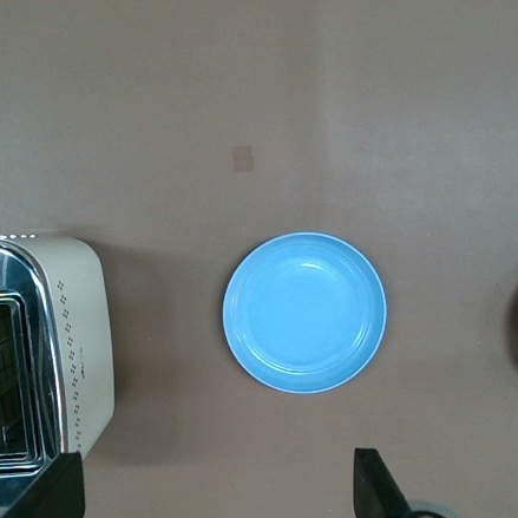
Would the test x > width / 2 evaluate to true for the toaster?
=> no
If you ran np.flipud on the photo, which side would the toaster appear on, right or left?
=> left
